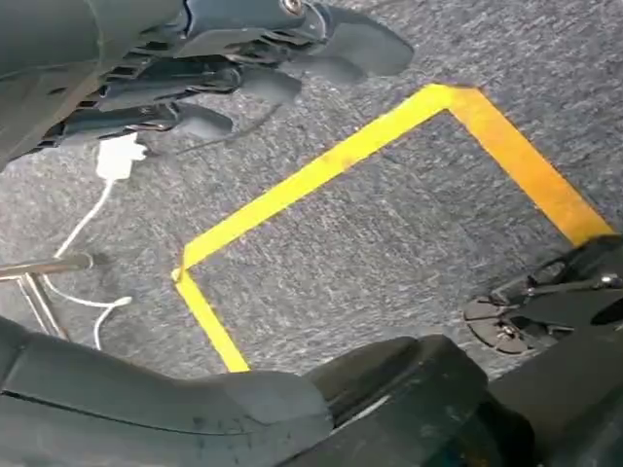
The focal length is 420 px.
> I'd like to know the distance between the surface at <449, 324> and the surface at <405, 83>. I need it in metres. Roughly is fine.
0.44 m
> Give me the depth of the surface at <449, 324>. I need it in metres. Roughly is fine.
0.76 m
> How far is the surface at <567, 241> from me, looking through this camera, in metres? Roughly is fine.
0.66 m
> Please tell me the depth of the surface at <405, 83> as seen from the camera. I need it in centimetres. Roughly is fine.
75 cm
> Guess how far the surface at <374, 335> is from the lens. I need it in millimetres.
831 mm
